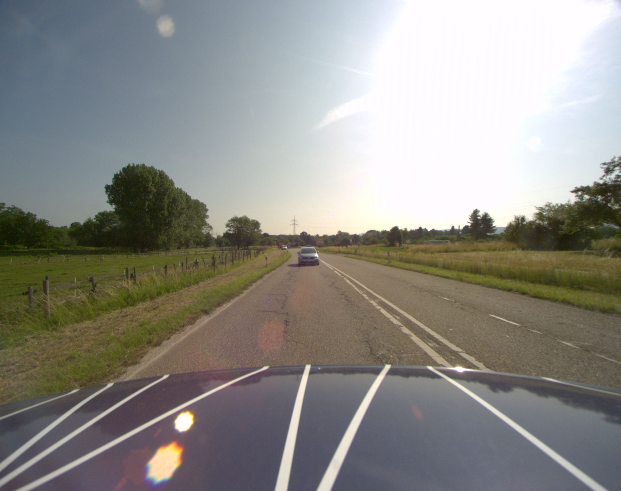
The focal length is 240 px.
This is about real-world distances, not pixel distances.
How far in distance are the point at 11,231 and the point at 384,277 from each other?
351ft

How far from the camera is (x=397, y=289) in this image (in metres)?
8.86

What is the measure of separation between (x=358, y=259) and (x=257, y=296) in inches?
781

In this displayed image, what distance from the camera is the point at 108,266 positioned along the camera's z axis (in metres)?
37.0

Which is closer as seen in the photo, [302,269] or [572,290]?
[572,290]

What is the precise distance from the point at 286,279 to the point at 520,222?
35672 mm

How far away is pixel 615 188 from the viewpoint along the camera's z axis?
19.0m

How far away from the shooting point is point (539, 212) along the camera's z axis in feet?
97.8

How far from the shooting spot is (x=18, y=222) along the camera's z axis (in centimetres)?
6999

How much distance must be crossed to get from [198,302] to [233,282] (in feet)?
14.4

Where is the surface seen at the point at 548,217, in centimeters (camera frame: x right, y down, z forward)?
(2822, -331, 2840)

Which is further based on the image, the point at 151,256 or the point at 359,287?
the point at 151,256

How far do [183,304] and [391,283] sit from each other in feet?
25.9

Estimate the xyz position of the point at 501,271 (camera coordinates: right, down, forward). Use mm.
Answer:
(8177, 1120, 10219)

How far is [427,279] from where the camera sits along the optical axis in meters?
11.1

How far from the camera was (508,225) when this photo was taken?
3555 cm

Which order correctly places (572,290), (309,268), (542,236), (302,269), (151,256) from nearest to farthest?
(572,290)
(302,269)
(309,268)
(542,236)
(151,256)

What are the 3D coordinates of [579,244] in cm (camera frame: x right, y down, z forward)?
(3124, -17, 2778)

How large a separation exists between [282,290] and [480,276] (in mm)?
9256

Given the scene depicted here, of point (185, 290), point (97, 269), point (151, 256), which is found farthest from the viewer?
point (151, 256)

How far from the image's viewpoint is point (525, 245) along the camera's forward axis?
27.9m

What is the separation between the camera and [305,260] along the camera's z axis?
19265mm

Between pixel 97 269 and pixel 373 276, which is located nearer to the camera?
pixel 373 276
